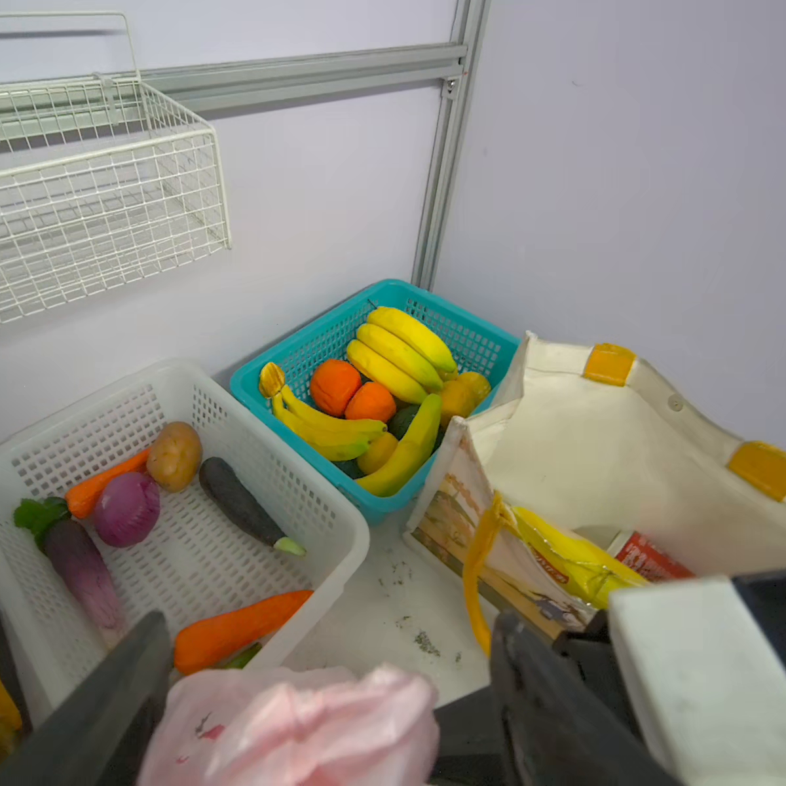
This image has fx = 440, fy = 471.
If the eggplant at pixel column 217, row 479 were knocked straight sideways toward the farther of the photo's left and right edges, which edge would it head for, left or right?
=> right
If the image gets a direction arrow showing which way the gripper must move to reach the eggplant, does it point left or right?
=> left
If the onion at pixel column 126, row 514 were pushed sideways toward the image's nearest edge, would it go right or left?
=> left
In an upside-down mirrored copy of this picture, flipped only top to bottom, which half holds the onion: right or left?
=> left
